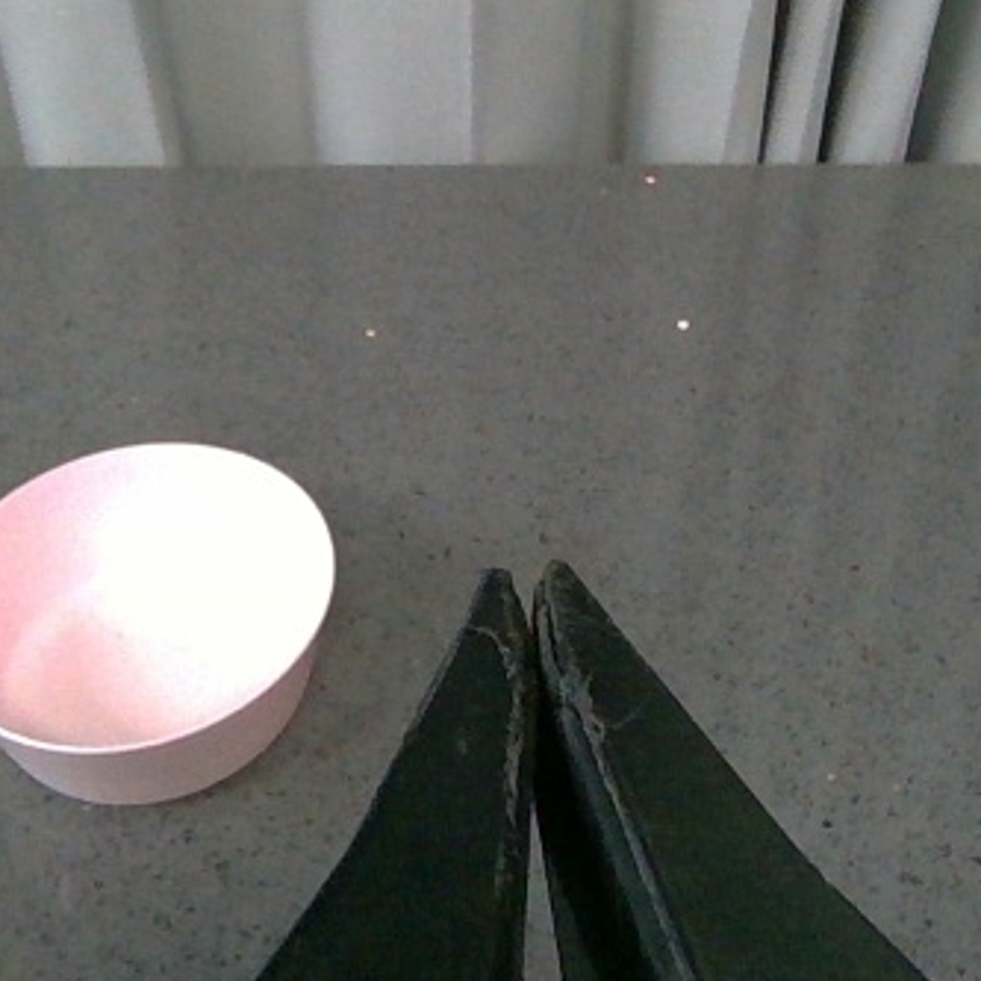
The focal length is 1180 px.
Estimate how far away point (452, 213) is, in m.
0.655
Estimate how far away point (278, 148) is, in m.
0.714
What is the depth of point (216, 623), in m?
0.394
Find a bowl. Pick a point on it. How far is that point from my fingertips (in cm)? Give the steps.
Where the fingertips would meet: pixel (526, 599), depth ≈ 10.0 cm
Bowl: pixel (128, 614), depth ≈ 39.8 cm
Ahead = object depth - fingertip depth = 39.8 - 10.0 = 29.8 cm
Right of the fingertips ≈ -11.2 cm
Down from the fingertips ≈ 7.2 cm
Straight-line distance = √(ahead² + right² + down²) = √(29.8² + (-11.2)² + 7.2²) = 32.6 cm
